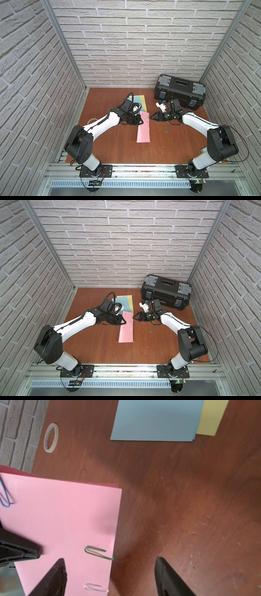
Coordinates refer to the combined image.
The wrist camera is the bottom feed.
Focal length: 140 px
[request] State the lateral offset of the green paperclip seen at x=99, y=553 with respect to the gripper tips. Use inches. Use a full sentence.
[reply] The TCP must translate sideways to align with the green paperclip seen at x=99, y=553, by 0.5 inches left.
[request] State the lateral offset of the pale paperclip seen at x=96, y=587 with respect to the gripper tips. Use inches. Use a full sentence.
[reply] The TCP must translate sideways to align with the pale paperclip seen at x=96, y=587, by 0.7 inches left.
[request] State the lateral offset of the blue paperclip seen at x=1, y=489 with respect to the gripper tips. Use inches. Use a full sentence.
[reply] The TCP must translate sideways to align with the blue paperclip seen at x=1, y=489, by 3.8 inches left.
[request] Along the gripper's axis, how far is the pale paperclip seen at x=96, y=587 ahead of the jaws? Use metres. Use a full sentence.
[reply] Along the tool axis, the pale paperclip seen at x=96, y=587 sits beyond the tool tip by 0.037 metres.
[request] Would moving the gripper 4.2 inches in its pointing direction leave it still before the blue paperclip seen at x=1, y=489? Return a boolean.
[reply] False
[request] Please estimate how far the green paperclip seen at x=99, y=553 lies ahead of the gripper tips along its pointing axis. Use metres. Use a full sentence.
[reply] Along the gripper's pointing direction, the green paperclip seen at x=99, y=553 lies ahead of the fingertips by 0.036 metres.
